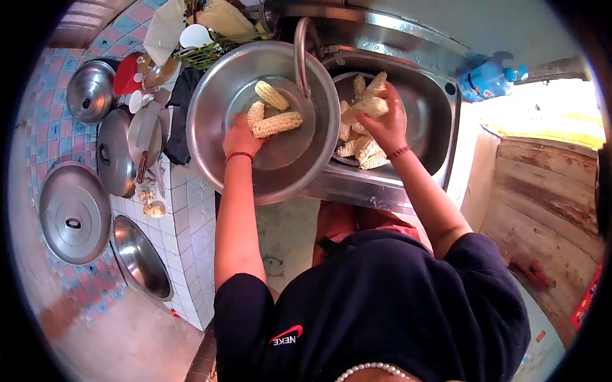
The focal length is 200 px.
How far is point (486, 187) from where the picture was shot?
47.06 inches

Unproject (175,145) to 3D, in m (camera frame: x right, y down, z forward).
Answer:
(-0.465, -0.161, 0.543)

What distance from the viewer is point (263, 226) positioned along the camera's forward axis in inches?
60.53

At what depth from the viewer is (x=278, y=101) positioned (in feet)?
1.49

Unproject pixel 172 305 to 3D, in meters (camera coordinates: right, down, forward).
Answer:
(-0.799, 0.653, 0.780)

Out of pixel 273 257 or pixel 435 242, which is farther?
pixel 273 257

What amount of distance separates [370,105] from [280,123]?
8.55 inches

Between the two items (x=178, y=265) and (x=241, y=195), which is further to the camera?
(x=178, y=265)

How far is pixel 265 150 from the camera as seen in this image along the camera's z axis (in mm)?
568

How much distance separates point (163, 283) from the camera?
2.775 ft

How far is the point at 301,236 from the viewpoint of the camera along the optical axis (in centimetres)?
140.7

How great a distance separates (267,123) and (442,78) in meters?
0.53

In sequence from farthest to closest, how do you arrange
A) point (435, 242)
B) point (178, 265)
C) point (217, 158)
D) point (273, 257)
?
point (273, 257) > point (178, 265) > point (217, 158) > point (435, 242)

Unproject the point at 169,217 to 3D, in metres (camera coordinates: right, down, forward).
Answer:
(-0.561, 0.100, 0.631)

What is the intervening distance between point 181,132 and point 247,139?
31.0 centimetres

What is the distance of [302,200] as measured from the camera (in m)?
1.40

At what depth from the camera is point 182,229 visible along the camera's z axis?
2.298 ft

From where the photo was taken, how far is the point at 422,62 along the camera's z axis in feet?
1.31

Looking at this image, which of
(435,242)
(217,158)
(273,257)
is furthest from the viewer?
(273,257)

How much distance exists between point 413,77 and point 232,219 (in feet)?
2.33

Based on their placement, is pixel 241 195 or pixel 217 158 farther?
pixel 217 158

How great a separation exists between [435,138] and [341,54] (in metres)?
0.39

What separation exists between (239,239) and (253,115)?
0.31m
